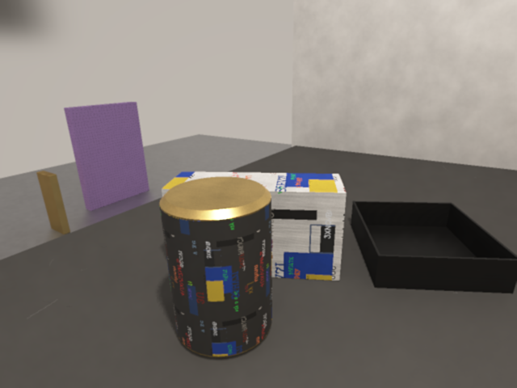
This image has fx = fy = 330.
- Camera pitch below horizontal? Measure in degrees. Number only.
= 20
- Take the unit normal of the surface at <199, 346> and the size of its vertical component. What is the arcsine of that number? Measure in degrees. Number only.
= 0
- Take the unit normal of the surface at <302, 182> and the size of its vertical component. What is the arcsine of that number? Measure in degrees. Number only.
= 90
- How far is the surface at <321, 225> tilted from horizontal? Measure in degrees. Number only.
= 90
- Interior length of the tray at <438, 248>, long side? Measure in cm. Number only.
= 12.5
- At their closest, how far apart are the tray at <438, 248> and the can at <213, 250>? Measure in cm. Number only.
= 10.0
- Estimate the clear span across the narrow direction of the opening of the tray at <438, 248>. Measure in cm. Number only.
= 11.2
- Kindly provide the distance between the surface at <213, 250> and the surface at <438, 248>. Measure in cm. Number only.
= 27.4
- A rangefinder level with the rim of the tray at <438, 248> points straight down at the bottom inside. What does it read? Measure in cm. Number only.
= 3.1
